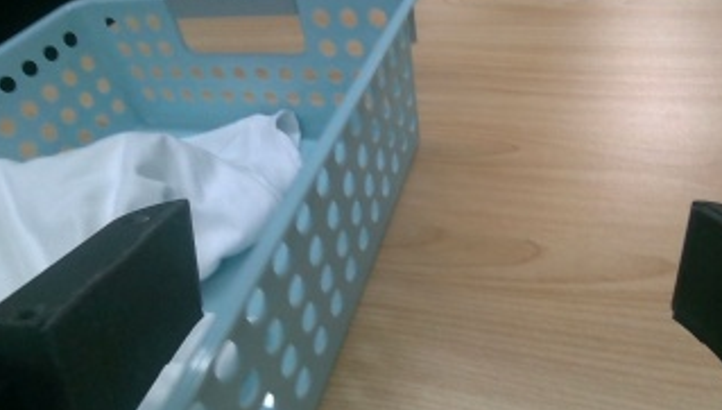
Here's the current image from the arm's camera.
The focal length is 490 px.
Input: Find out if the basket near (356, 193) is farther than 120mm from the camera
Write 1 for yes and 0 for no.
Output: 1
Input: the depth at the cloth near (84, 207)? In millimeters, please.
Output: about 201mm
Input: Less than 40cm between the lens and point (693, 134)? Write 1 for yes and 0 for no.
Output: 1
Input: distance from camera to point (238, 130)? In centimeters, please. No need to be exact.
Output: about 29cm
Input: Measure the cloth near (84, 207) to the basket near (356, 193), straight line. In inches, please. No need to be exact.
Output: about 4in
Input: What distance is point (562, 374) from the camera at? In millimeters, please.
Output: about 166mm
